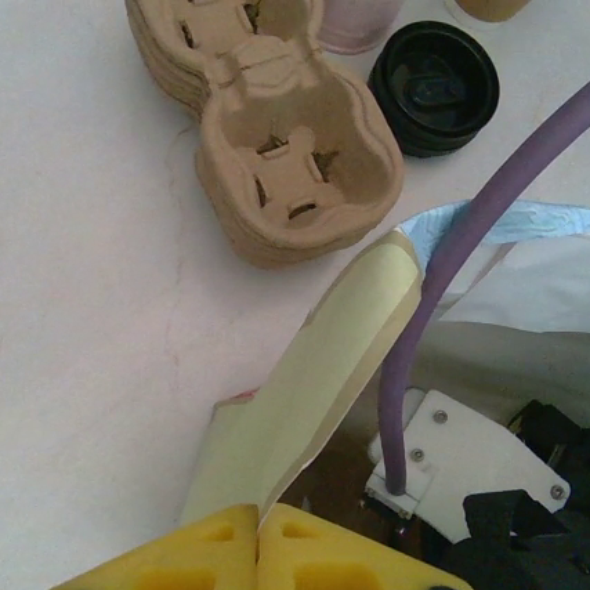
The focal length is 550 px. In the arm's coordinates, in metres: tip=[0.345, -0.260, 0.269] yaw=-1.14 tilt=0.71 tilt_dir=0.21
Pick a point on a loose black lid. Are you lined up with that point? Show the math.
Loose black lid: at (441, 84)
Where the gripper would land if lowered straight down: (184, 484)
Offset right in the image ≈ 0.179 m
Offset up in the image ≈ 0.280 m
Image right, in the arm's axes = (cos(yaw), sin(yaw)) = (cos(-1.14), sin(-1.14)) = (0.418, -0.909)
Image up, in the arm's axes = (-sin(yaw), cos(yaw)) = (0.909, 0.418)
Move = offset right * image right + offset up * image up = 0.179 * (0.418, -0.909) + 0.280 * (0.909, 0.418) = (0.329, -0.046) m
New position = tip + move = (0.345, -0.260) + (0.329, -0.046) = (0.674, -0.306) m
Length of the move = sqrt(0.329^2 + (-0.046)^2) = 0.332 m
Lined up (within 0.02 m)? 0.332 >= 0.02, so no
